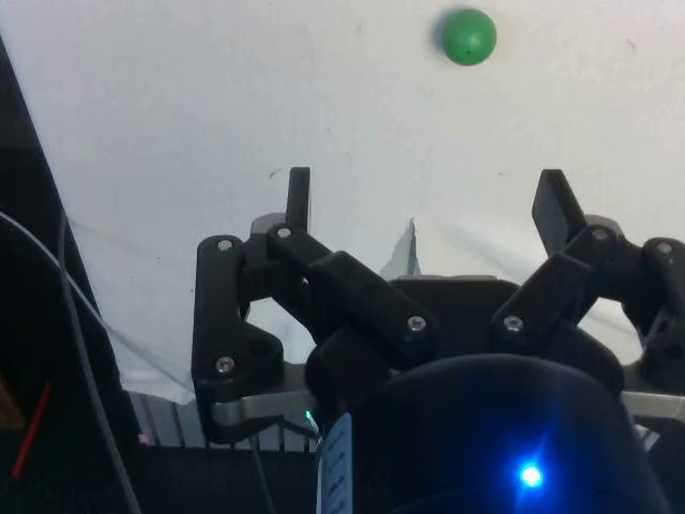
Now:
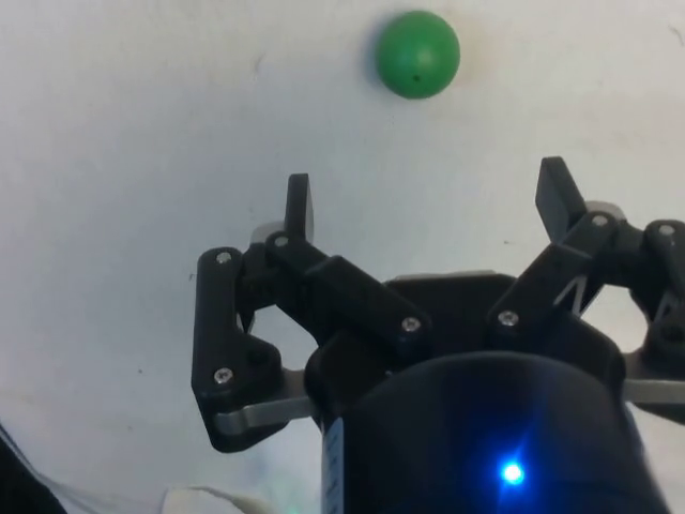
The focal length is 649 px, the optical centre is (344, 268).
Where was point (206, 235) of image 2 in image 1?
[289, 140]
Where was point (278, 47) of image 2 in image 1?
[375, 16]
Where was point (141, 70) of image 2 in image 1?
[279, 17]
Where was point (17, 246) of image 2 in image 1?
[149, 131]
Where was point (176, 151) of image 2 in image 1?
[286, 77]
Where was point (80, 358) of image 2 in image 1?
[168, 224]
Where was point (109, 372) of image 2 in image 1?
[186, 238]
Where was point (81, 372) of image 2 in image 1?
[165, 235]
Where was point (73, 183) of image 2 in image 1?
[206, 90]
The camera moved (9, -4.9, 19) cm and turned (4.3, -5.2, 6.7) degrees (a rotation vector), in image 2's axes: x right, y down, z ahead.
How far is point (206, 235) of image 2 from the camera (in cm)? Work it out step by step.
Same point in image 1: (289, 140)
Lens distortion: small
Corrected for the turn = (289, 140) rotated by (-4.3, 5.2, -6.7) degrees = (337, 194)
Parallax in x = 337 - 206 = 131 px
Pixels from centre = 337 - 344 = -7 px
Depth = (focal length * move right - pixels from centre * move ahead) / parallax = (649 * 9 - (-7) * 19) / 131 = (5841 - (-133)) / 131 = 5974 / 131 = 45.6 cm
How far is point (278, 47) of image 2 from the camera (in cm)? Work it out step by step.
Same point in image 1: (375, 16)
Lens distortion: small
Corrected for the turn = (375, 16) rotated by (-4.3, 5.2, -6.7) degrees = (406, 64)
Parallax in x = 406 - 278 = 128 px
Pixels from centre = 406 - 344 = 62 px
Depth = (focal length * move right - pixels from centre * move ahead) / parallax = (649 * 9 - 62 * 19) / 128 = (5841 - 1178) / 128 = 4663 / 128 = 36.4 cm
